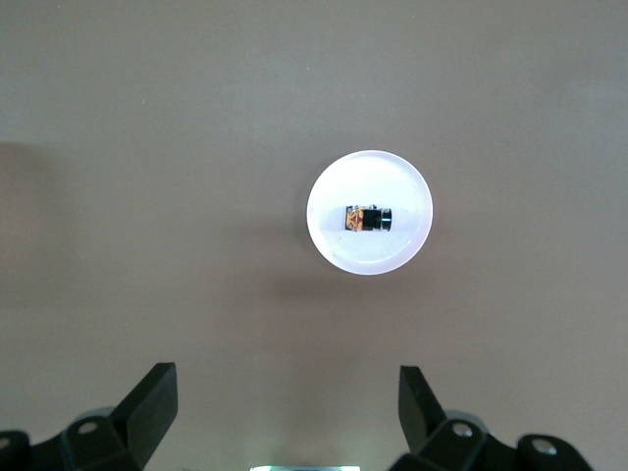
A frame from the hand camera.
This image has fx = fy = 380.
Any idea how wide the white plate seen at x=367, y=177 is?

around 18.4 cm

